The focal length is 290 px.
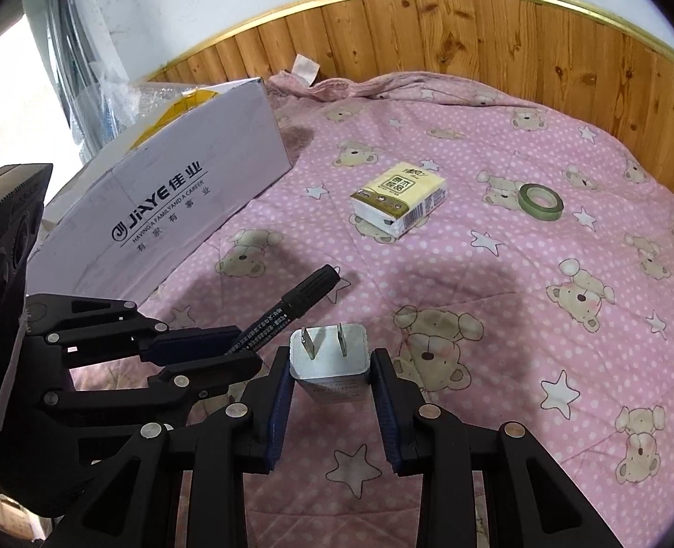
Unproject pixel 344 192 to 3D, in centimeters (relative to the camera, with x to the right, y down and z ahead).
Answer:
(0.8, -8.3, 28.7)

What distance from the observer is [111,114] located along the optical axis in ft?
2.358

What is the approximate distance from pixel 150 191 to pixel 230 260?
0.327 feet

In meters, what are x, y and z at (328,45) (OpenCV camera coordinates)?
(-0.013, -0.432, 0.421)

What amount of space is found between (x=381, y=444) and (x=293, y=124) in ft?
1.417

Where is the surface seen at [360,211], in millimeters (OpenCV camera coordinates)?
(21, -54, 247)

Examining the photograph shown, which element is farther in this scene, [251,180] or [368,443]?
[251,180]

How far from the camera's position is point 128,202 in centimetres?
19.5

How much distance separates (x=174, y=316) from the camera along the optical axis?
8.67 inches

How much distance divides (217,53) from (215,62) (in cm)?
3.6

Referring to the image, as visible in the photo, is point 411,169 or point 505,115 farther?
point 505,115

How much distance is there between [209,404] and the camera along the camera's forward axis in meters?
0.165

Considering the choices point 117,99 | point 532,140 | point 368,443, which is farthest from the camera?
point 117,99

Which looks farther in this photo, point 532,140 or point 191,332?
point 532,140

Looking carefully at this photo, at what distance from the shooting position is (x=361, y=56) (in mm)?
409

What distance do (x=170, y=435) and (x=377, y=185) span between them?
23.3 centimetres

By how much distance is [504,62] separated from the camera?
28.1 centimetres

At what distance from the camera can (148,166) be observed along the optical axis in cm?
19.6

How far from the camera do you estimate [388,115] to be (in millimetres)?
385

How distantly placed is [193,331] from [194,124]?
18.9cm

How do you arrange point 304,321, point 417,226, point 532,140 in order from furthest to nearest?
point 532,140, point 417,226, point 304,321

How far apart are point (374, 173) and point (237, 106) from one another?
0.160 m

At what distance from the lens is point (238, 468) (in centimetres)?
5.9
